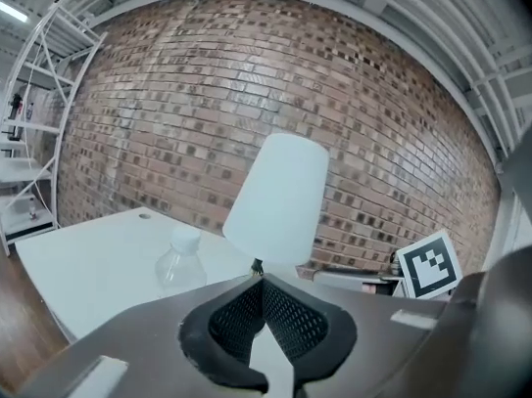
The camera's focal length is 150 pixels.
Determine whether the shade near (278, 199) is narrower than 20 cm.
yes
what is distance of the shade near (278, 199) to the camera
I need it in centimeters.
18.7 cm
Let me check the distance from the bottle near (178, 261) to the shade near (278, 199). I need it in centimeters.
14.0 cm
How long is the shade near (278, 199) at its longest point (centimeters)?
17.1 cm
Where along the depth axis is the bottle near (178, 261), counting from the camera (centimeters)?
14.5 cm
